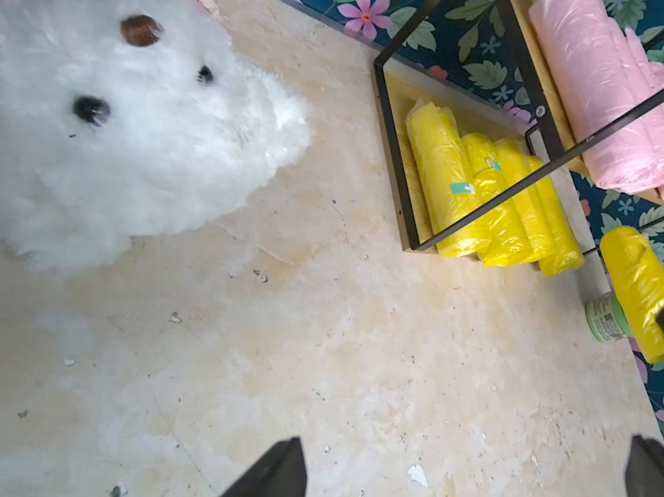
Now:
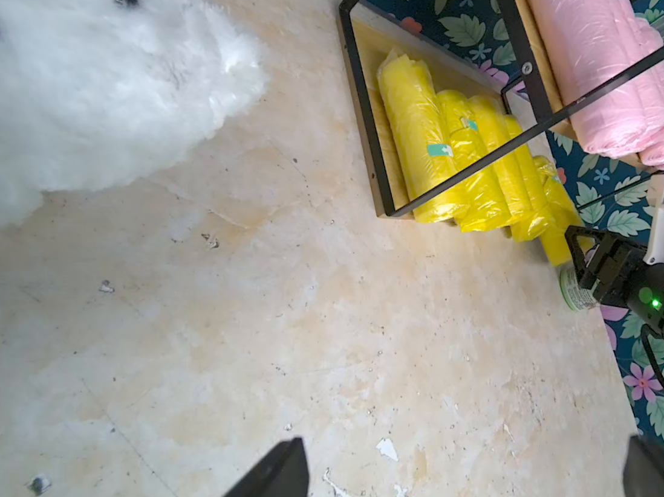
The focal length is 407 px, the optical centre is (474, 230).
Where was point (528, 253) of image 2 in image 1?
[554, 285]
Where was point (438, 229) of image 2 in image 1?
[464, 263]
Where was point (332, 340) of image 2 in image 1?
[367, 368]
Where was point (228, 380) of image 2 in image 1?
[274, 403]
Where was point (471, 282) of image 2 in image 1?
[497, 313]
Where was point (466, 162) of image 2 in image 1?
[487, 198]
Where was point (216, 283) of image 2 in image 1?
[265, 314]
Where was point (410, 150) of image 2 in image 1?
[434, 188]
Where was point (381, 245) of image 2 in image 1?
[411, 278]
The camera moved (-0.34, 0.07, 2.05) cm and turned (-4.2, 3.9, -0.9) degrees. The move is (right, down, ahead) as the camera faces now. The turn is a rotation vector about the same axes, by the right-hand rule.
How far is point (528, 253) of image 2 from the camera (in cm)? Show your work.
Match in image 1: (554, 285)
Lens distortion: small
Corrected for the turn = (554, 285) rotated by (4.2, -3.9, 0.9) degrees = (524, 255)
Shift in x = 524 − 528 = -4 px, too small to triangulate
Estimated depth ≈ 54.4 cm
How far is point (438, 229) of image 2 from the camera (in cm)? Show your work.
Match in image 1: (464, 263)
Lens distortion: small
Corrected for the turn = (464, 263) rotated by (4.2, -3.9, 0.9) degrees = (436, 233)
Shift in y = 233 − 229 = 4 px, too small to triangulate
Estimated depth ≈ 41.7 cm
